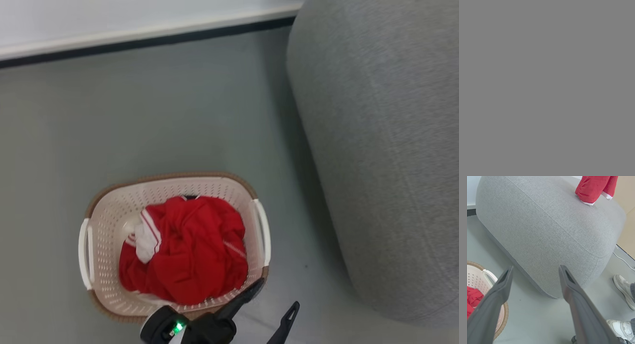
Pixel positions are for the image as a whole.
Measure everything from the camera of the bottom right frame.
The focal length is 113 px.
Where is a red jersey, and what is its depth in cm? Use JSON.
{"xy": [592, 187], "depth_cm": 36.3}
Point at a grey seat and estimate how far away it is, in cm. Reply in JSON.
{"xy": [549, 234], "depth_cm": 32.5}
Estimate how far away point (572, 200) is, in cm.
38.4
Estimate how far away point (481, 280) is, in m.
0.357
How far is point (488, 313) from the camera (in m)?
0.066
